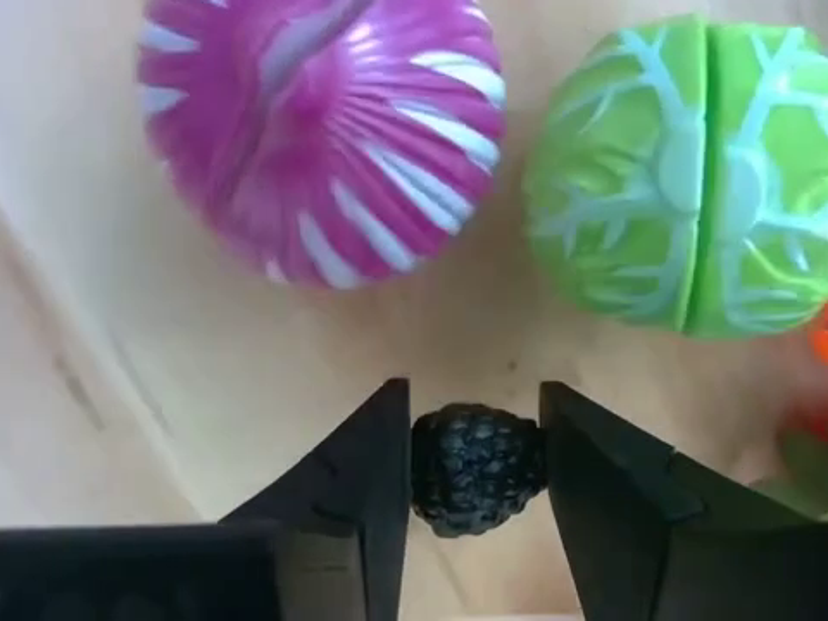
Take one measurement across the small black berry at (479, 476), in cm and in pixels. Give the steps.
Real span ≈ 2.3 cm
Opposite edges: (479, 404), (479, 533)
Span in the image = 533 - 404 = 129 px
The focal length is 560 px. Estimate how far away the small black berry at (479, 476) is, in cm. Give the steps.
Depth = focal length * real span / span in the image = 560 * 2.3 / 129 = 10.0 cm
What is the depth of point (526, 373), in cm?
11.8
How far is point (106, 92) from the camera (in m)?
0.103
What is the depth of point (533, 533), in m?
0.128
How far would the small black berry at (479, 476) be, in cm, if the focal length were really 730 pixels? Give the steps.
Depth = focal length * real span / span in the image = 730 * 2.3 / 129 = 13.0 cm
